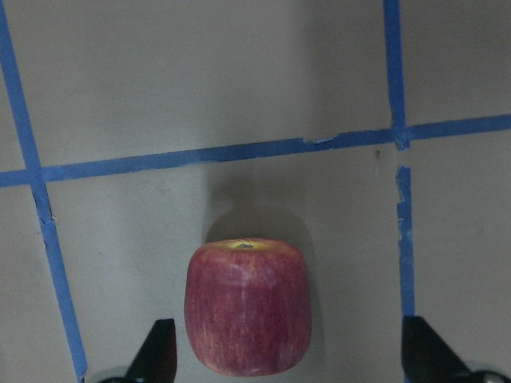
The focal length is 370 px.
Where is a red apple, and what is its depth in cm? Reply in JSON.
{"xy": [247, 298], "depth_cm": 18.0}
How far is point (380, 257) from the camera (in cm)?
24.1
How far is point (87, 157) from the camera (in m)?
0.220
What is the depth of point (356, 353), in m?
0.257
